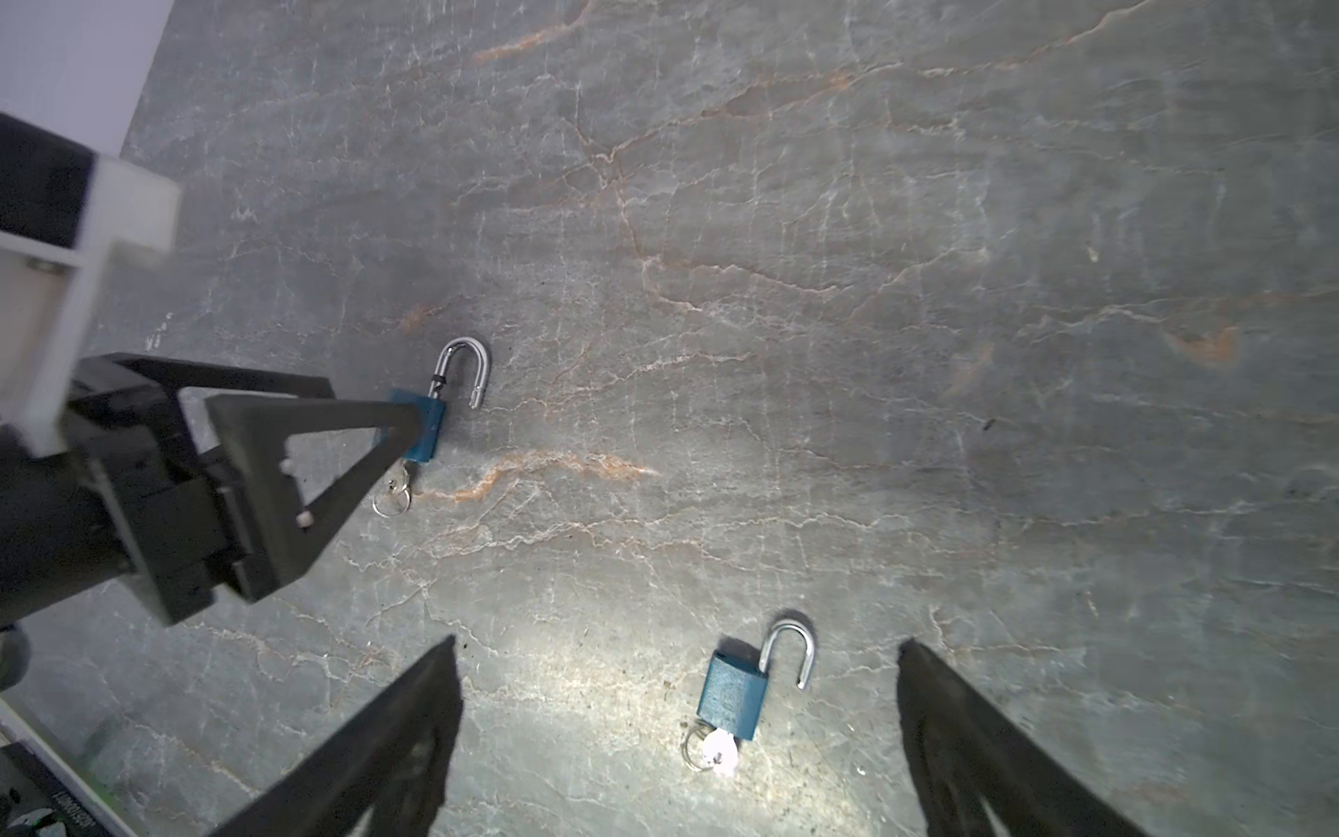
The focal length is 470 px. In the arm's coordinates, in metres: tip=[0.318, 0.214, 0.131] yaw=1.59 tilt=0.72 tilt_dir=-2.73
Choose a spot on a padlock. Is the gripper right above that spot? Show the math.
Padlock: pixel (736, 684)
Spot straight below the gripper: (759, 576)
Error right in the picture ~ -0.009 m
Error up in the picture ~ -0.039 m
Picture right, in the arm's axes = (cos(yaw), sin(yaw)) = (cos(1.59), sin(1.59)) = (-0.019, 1.000)
Picture up, in the arm's axes = (-sin(yaw), cos(yaw)) = (-1.000, -0.019)
Move = error right * picture right + error up * picture up = -0.009 * (-0.019, 1.000) + (-0.039) * (-1.000, -0.019) = (0.039, -0.008) m
New position = tip + move = (0.318, 0.214) + (0.039, -0.008) = (0.357, 0.206) m
Distance to move = sqrt(0.039**2 + (-0.008)**2) = 0.040 m
Lined up (within 0.02 m)? 0.040 >= 0.02, so no
